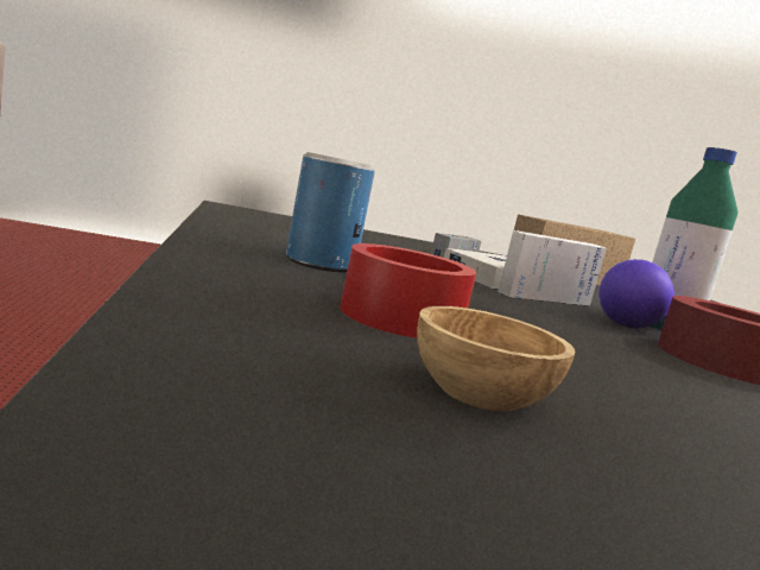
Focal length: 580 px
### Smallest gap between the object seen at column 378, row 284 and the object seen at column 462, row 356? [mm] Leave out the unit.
49

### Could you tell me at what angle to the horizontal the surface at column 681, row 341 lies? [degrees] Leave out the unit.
90

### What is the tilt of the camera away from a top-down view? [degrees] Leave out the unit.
79

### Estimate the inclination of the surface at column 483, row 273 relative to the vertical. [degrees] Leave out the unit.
0

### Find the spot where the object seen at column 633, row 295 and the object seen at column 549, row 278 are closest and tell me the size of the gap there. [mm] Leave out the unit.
43

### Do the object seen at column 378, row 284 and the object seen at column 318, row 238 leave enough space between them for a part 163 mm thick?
no

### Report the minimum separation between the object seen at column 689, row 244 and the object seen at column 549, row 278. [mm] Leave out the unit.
52

